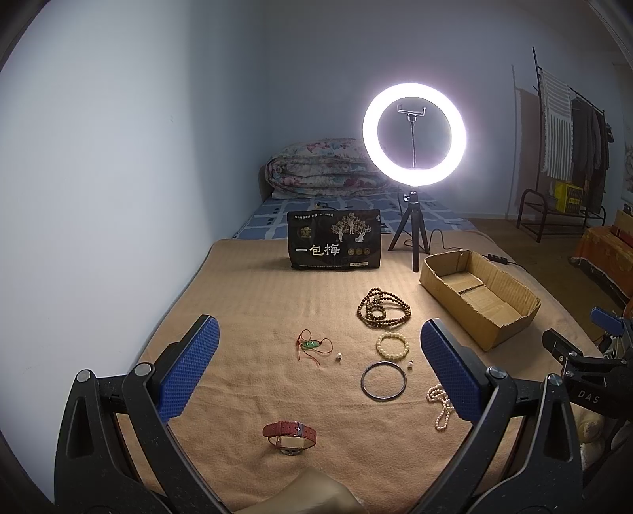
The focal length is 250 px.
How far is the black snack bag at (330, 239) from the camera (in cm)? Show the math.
Actual span: about 23.5 cm
Edge pixels: (288, 239), (380, 239)
Span in the image = 380 - 288 = 92 px
Distance = focal length * actual span / span in the image = 250 * 23.5 / 92 = 63.9 cm
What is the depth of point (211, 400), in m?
0.30
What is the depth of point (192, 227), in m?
0.63
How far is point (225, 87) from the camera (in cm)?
76.0
